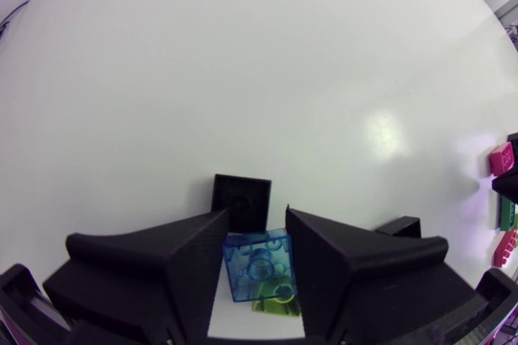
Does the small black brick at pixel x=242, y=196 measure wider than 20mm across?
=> yes
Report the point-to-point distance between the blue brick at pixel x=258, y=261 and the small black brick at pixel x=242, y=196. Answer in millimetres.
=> About 36mm apart.
